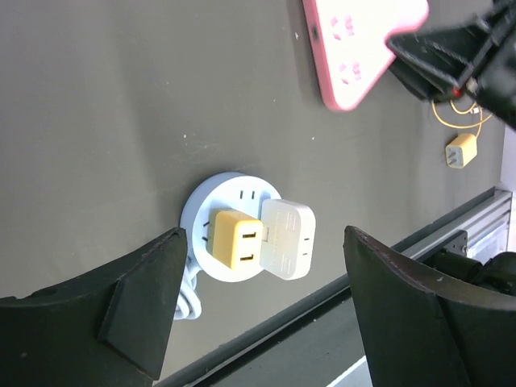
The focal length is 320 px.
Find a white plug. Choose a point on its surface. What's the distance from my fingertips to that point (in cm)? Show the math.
Where the fingertips would meet: pixel (264, 234), depth ≈ 14.9 cm
White plug: pixel (289, 221), depth ≈ 26.4 cm
Ahead = object depth − fingertip depth = 26.4 − 14.9 = 11.5 cm
Right of the fingertips ≈ 2.2 cm
Down from the fingertips ≈ 0.4 cm
Distance = √(ahead² + right² + down²) = √(11.5² + 2.2² + 0.4²) = 11.7 cm
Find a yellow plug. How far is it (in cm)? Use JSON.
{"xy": [235, 231], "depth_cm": 23.4}
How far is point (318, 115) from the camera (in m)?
0.353
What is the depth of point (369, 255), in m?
0.111
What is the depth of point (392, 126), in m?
0.429
